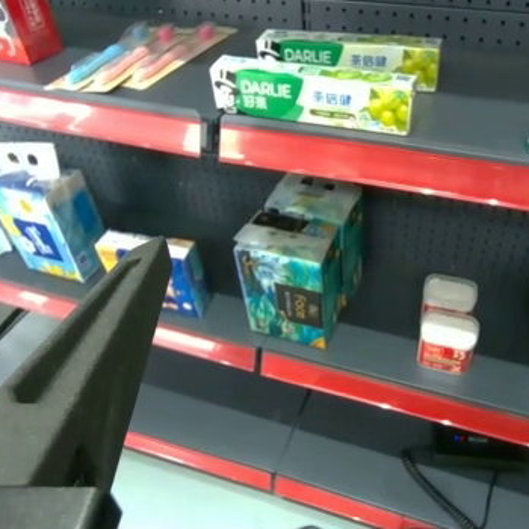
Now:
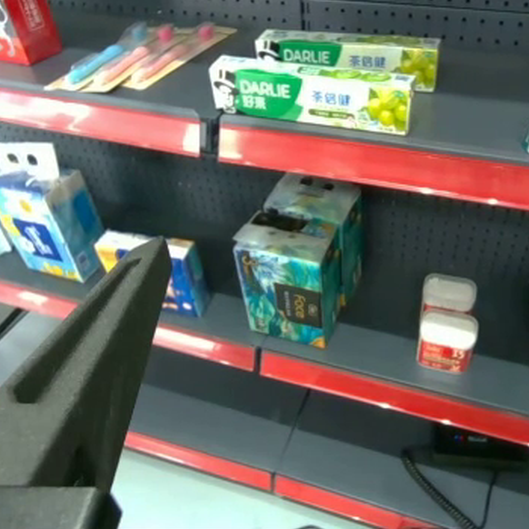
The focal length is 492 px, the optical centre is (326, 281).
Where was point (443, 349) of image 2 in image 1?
[444, 350]
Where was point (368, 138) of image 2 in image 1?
[368, 138]
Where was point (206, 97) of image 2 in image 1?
[207, 97]
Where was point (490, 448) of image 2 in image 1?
[490, 448]
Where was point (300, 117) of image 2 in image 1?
[300, 117]
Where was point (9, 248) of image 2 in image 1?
[10, 248]
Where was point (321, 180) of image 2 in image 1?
[321, 180]
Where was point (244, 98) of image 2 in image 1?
[244, 98]
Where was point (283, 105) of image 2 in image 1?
[284, 105]
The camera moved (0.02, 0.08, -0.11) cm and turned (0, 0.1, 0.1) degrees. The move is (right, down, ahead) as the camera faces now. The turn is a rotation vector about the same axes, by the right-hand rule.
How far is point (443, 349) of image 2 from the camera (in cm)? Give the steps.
In image 1: (444, 350)
Lens distortion: small
With the camera's turn undone = (444, 350) rotated by (0, -0.1, -0.1) degrees = (443, 350)
Disparity in y = 350 - 349 = 1 px, too small to triangulate
Depth by eye ≈ 72.7 cm
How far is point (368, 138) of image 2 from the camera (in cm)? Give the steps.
In image 1: (368, 138)
Lens distortion: small
With the camera's turn undone = (368, 138) rotated by (0, -0.1, -0.1) degrees = (367, 138)
Disparity in x = 367 - 368 = -1 px, too small to triangulate
Depth by eye ≈ 49.3 cm
